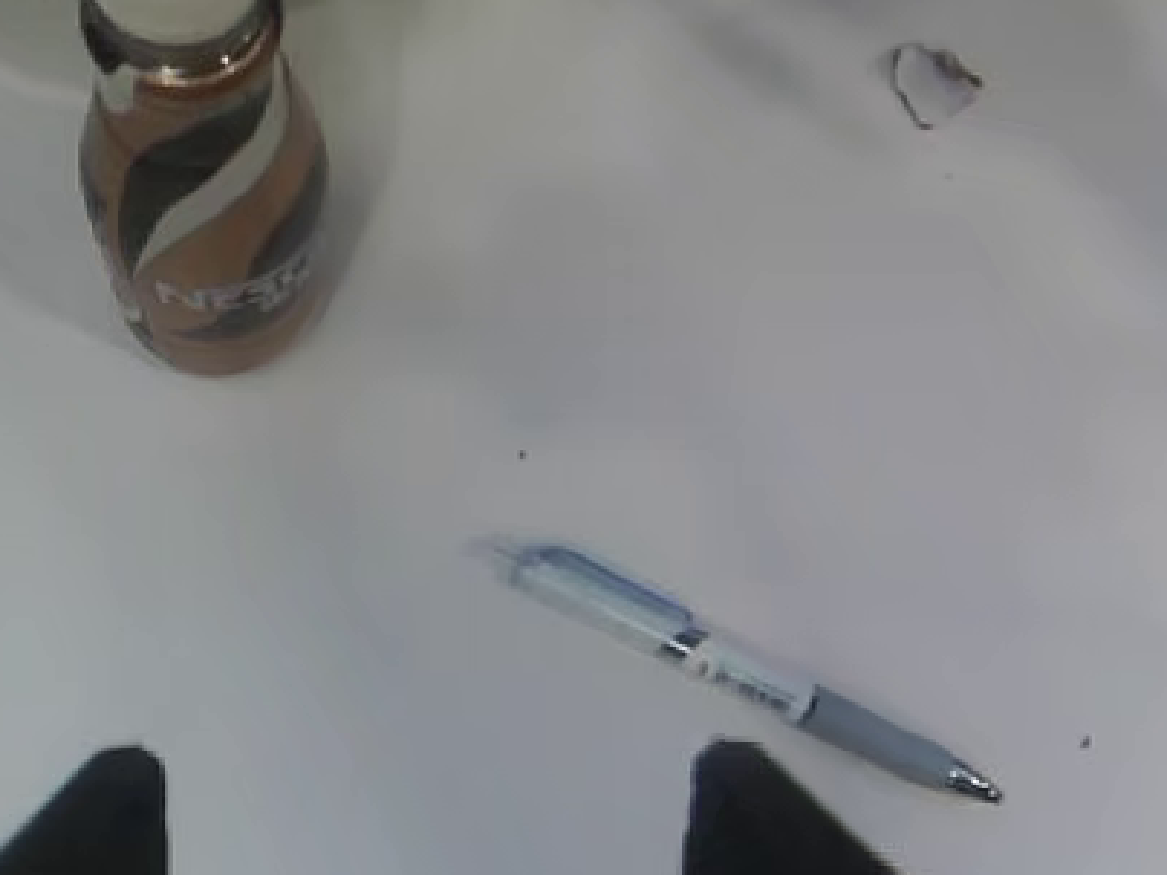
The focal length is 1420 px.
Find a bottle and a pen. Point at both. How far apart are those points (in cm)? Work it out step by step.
Bottle: pixel (206, 171), depth ≈ 28.9 cm
Pen: pixel (564, 579), depth ≈ 37.9 cm
Gap across the image ≈ 12.2 cm
Depth gap = 37.9 - 28.9 = 9.0 cm
Straight-line distance = √(gap across the image² + depth gap²) = √(12.2² + 9.0²) = 15.2 cm
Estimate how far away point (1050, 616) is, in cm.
39.2
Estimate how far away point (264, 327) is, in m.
0.36
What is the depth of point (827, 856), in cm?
9.7
